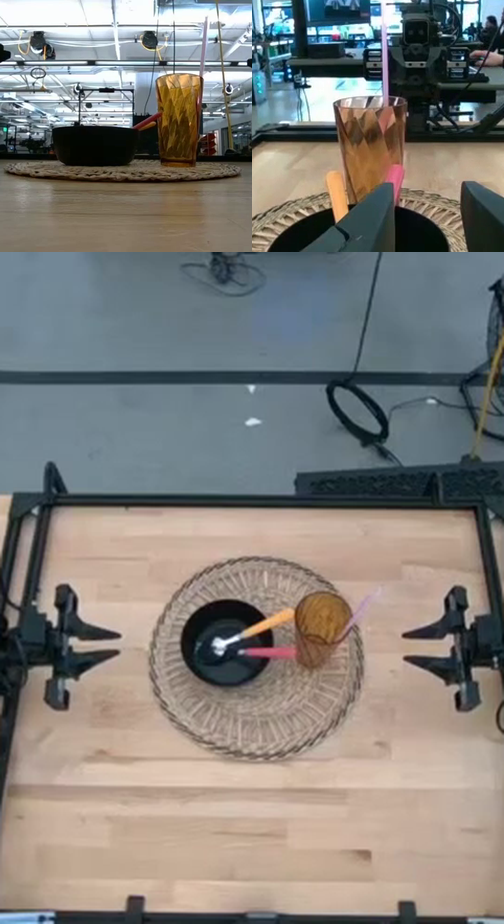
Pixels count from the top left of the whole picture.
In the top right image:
d(the surface at (x=431, y=175), the surface at (x=404, y=95)) (mm): 219
nearer of the surface at (x=404, y=95) and the surface at (x=378, y=147): surface at (x=378, y=147)
range the surface at (x=316, y=33) to the surface at (x=270, y=47) (mm): 4707
